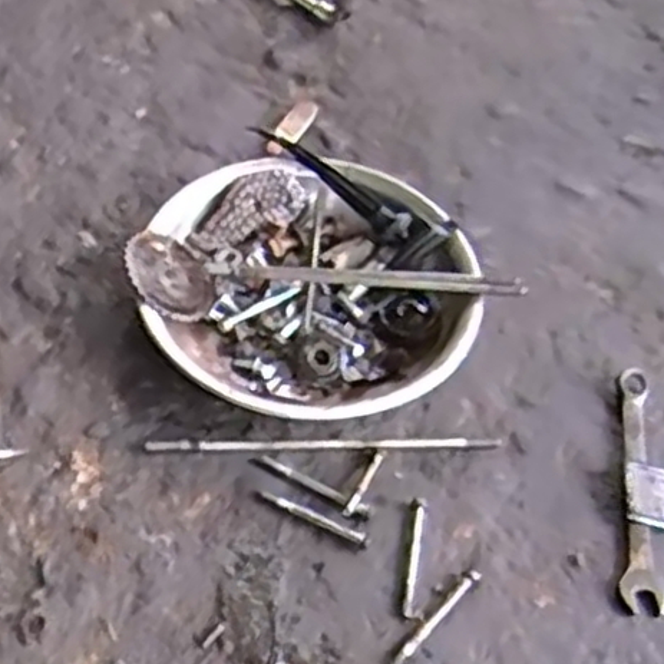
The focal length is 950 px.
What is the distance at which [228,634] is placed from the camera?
466 millimetres

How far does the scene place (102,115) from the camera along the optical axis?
723 mm

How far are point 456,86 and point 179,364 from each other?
1.292 feet

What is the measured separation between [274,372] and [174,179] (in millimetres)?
193

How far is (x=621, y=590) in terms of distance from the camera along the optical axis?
0.513 metres

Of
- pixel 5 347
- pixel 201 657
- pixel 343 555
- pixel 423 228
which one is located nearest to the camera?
pixel 201 657

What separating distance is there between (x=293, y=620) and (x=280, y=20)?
54.7 cm

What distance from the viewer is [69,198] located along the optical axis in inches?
25.82

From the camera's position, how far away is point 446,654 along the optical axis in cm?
47.6

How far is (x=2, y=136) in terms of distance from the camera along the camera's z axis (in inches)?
26.73

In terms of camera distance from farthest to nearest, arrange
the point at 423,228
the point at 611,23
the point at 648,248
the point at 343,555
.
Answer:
the point at 611,23
the point at 648,248
the point at 423,228
the point at 343,555

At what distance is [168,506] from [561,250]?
33.8cm

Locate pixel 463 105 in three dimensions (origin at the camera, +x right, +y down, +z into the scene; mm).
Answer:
(106, -184, 785)

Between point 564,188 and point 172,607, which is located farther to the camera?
point 564,188

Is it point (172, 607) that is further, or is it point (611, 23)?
point (611, 23)

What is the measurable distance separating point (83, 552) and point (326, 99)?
44.2cm

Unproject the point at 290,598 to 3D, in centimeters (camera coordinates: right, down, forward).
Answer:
(-2.2, 13.8, 48.7)

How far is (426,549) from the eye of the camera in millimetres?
516

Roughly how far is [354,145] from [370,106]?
44 millimetres

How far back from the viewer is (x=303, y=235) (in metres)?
0.640

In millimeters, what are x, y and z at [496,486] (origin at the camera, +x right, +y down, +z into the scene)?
(94, 90, 553)

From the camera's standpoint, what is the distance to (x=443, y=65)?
81.9cm

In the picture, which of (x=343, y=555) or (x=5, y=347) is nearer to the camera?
(x=343, y=555)
